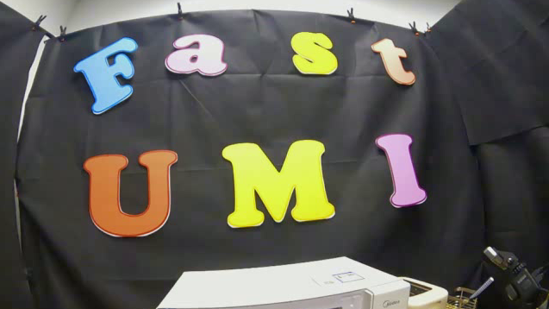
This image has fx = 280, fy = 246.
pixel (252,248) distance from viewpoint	772 mm
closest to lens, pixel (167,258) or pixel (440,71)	pixel (167,258)
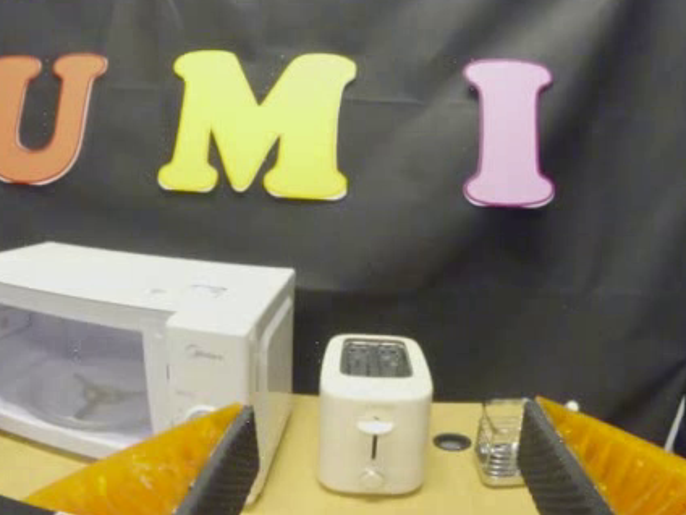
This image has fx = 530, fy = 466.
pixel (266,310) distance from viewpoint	571 mm
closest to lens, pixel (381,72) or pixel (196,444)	pixel (196,444)
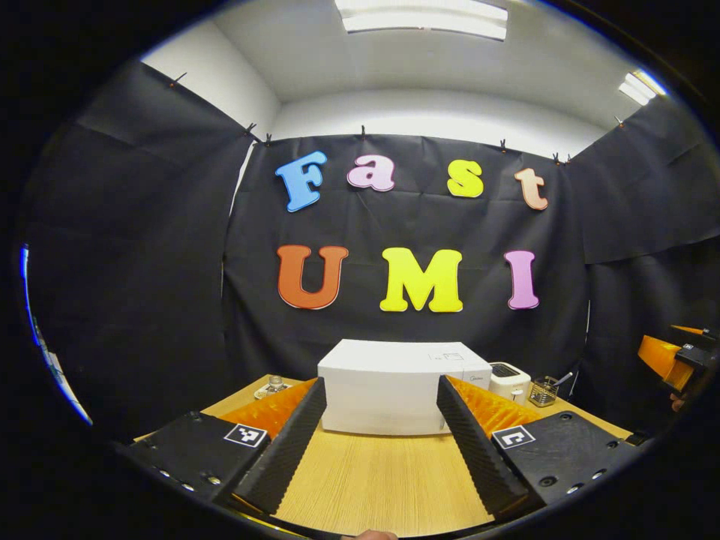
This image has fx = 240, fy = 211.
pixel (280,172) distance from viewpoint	1082 mm
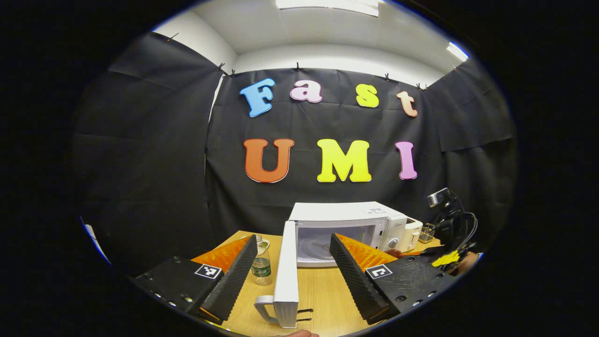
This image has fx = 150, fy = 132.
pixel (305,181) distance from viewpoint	870 mm
